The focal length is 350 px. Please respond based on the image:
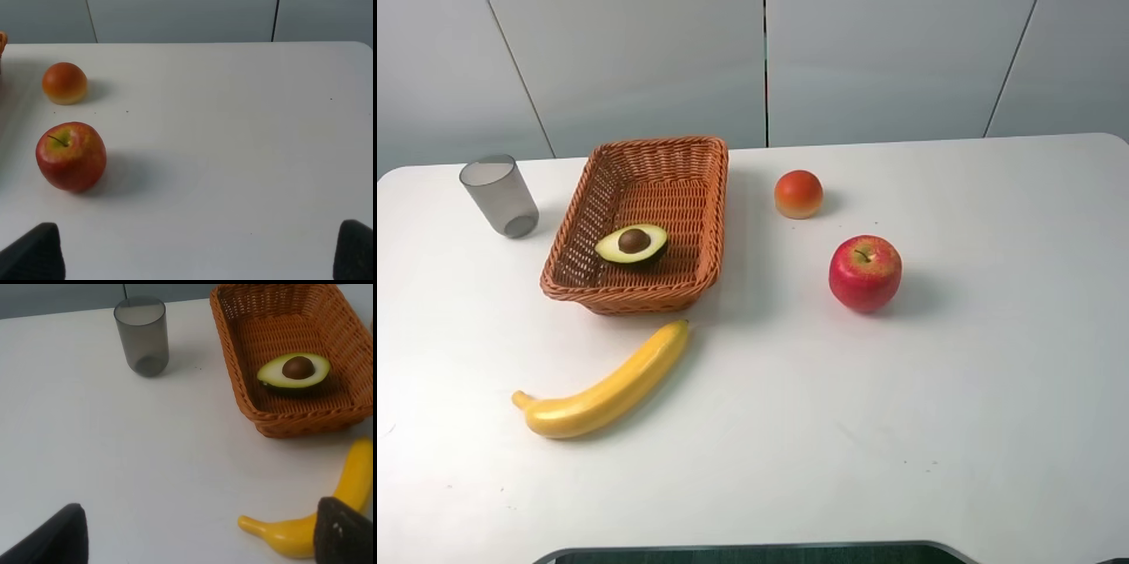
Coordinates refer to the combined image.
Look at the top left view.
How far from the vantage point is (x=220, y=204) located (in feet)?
1.384

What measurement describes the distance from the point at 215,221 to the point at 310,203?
0.376 feet

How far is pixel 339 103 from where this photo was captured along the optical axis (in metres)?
0.529

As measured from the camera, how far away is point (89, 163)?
0.410m

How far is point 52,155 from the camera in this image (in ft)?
1.303

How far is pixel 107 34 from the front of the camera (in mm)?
775

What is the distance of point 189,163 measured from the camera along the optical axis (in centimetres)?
46.3

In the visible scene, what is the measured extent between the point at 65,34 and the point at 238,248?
0.622 meters

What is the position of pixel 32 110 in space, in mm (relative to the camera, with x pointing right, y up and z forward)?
(-231, 45, 533)

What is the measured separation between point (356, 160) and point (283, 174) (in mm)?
99

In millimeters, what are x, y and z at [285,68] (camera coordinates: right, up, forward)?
(160, 118, 584)

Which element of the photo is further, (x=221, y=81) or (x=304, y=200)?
(x=221, y=81)

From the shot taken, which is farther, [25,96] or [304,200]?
[25,96]

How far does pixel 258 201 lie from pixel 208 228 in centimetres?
7.0

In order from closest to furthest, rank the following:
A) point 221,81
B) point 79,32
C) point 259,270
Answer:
point 259,270
point 221,81
point 79,32

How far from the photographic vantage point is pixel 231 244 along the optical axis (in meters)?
0.390

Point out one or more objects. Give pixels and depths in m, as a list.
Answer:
- basket (2,42): 0.546 m

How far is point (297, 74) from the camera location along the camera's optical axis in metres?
0.574
